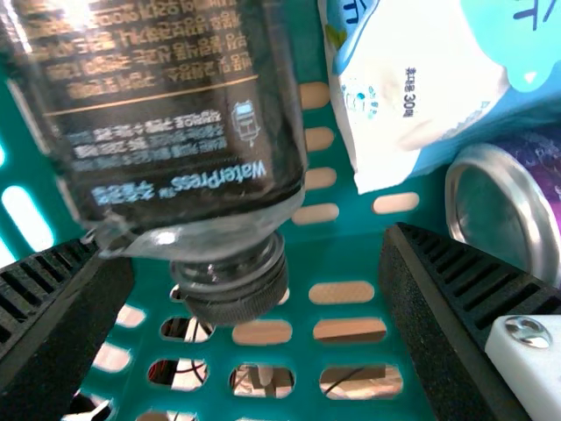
### Is the spot at pixel (223,279) or is the coffee bottle @ (166,123) the farther one from the camera?
The spot at pixel (223,279)

### What's the camera's distance to the spot at pixel (429,312) in centimeters?
7.8 cm

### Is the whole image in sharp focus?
No, the picture is somewhat soft and blurry, though some of the larger printed text can still be read.

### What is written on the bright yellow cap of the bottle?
The bottle's cap is dark, not bright yellow, and no writing can be made out on it.

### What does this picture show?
It shows a close-up from above of a green slotted plastic basket holding a dark brown bottle with Korean text, a blue and white package and part of a can, with black ridged gripper fingers at the edges.

### In this picture, how far from the camera is the spot at pixel (297,380) in centimeters?
11.1 cm

### The spot at pixel (223,279) and the coffee bottle @ (166,123): distance in centimeters?
5.3 cm

